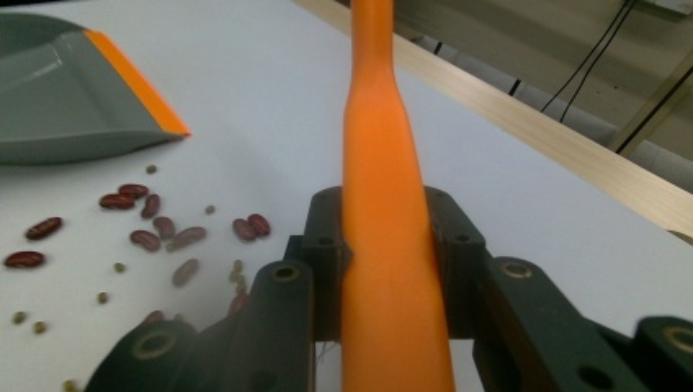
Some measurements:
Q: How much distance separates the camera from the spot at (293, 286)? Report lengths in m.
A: 0.066 m
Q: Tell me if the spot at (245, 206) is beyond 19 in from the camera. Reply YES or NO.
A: NO
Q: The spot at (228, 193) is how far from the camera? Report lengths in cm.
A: 21.2 cm
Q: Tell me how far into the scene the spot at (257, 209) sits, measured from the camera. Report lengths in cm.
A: 20.6 cm
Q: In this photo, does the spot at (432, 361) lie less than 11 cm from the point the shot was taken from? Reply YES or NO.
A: YES
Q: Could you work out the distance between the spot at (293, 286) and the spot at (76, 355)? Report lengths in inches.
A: 5.3 in
